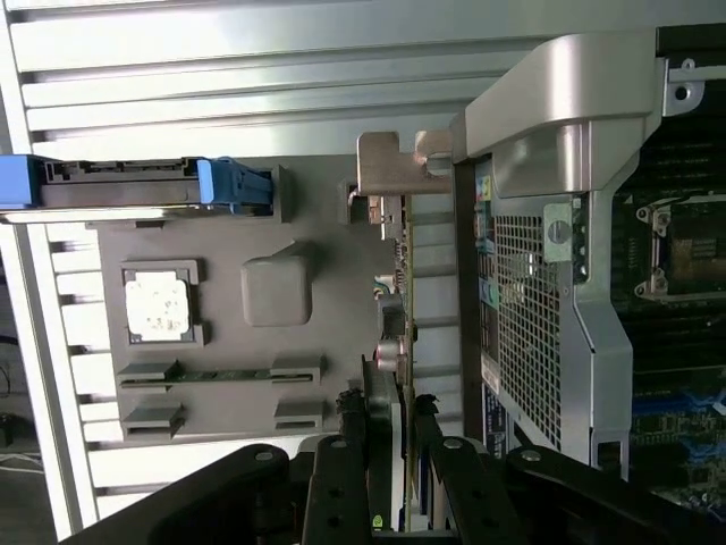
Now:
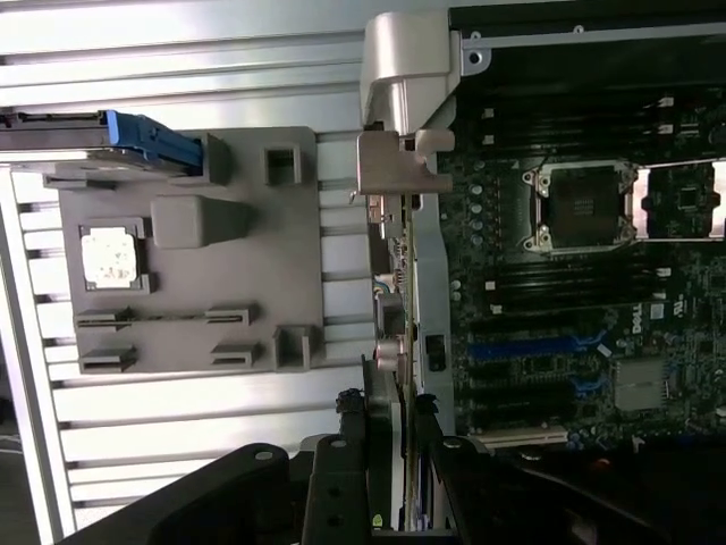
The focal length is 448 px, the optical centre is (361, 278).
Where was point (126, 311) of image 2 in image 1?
[174, 366]
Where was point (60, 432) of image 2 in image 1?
[96, 498]
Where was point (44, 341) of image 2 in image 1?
[79, 397]
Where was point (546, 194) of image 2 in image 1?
[663, 233]
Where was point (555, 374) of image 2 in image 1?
[663, 434]
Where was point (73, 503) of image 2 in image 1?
out of view
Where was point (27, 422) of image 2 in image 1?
[59, 488]
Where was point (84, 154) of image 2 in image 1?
[160, 212]
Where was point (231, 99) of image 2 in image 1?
[299, 121]
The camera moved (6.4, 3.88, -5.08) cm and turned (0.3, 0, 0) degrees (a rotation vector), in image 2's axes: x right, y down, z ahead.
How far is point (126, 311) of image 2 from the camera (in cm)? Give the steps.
Same point in image 1: (174, 366)
Lens distortion: small
Without the rotation = (174, 366) rotated by (-0.3, 0, 0) degrees = (174, 368)
Parallax in y = 368 - 311 = 57 px
Pixels from centre = 368 - 278 = 90 px
Depth = (focal length * move down - pixels from centre * move ahead) / parallax = (448 * 3.88 - 90 * (-5.08)) / 57 = (1738.24 - (-457.2)) / 57 = 2195.44 / 57 = 38.5 cm
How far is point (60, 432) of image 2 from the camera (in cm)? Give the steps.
Same point in image 1: (96, 498)
Lens distortion: small
Without the rotation = (96, 498) rotated by (-0.3, 0, 0) degrees = (95, 501)
Parallax in y = 501 - 432 = 69 px
Pixels from centre = 501 - 278 = 223 px
Depth = (focal length * move down - pixels from centre * move ahead) / parallax = (448 * 3.88 - 223 * (-5.08)) / 69 = (1738.24 - (-1132.84)) / 69 = 2871.08 / 69 = 41.6 cm
